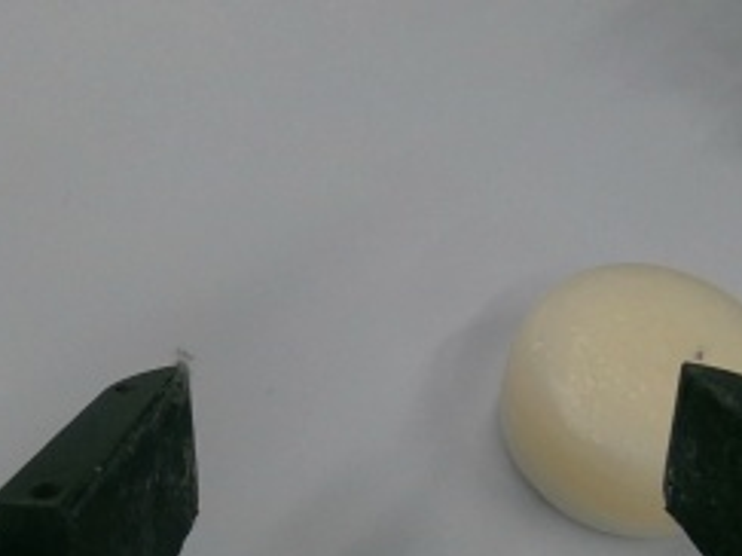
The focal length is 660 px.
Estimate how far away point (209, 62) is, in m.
0.278
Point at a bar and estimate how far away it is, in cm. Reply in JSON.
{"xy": [639, 395], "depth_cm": 14.4}
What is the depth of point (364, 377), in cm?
18.8
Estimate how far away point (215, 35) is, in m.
0.290
